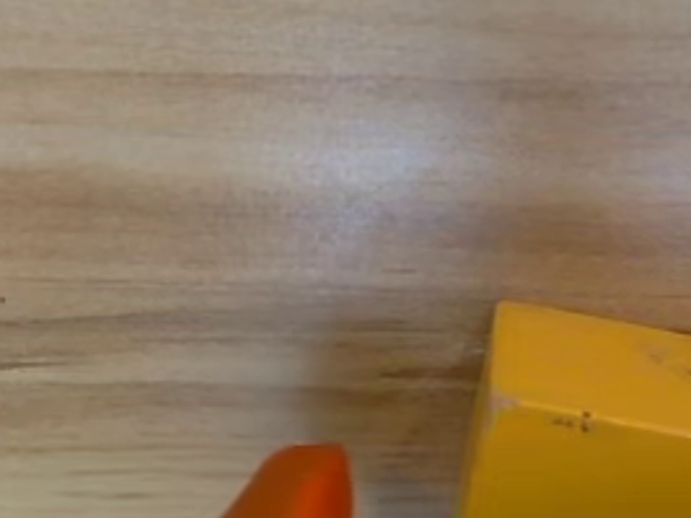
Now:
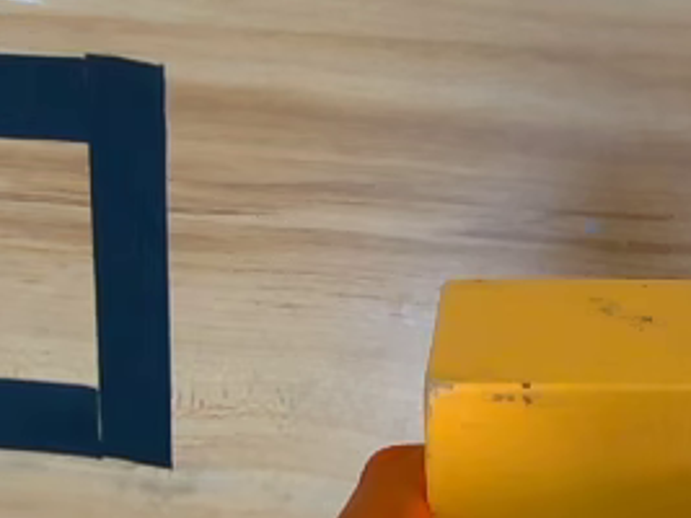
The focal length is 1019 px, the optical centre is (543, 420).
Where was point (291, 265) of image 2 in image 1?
[122, 437]
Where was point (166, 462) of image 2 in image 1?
out of view
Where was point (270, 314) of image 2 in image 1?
[99, 509]
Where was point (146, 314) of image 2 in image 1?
out of view
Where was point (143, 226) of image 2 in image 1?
out of view
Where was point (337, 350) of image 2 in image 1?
out of view
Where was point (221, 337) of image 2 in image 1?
out of view
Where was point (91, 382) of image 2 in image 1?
out of view
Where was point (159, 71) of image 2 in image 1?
out of view
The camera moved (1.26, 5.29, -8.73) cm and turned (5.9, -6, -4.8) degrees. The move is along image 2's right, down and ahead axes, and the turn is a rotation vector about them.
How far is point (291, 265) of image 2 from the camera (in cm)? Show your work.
Same point in image 1: (122, 437)
Lens distortion: small
Without the rotation = (122, 437) rotated by (-5.9, 6, 4.8) degrees = (236, 510)
Parallax in y = 510 − 265 = 245 px
Pixels from centre = 510 − 420 = 90 px
Depth = (focal length × move down − pixels from centre × move ahead) / parallax = (1019 × 5.29 − 90 × (-8.73)) / 245 = (5390.51 − (-785.7)) / 245 = 6176.21 / 245 = 25.2 cm
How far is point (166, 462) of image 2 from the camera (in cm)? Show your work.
Same point in image 1: out of view, so can't triangulate
Depth ≈ 27.0 cm
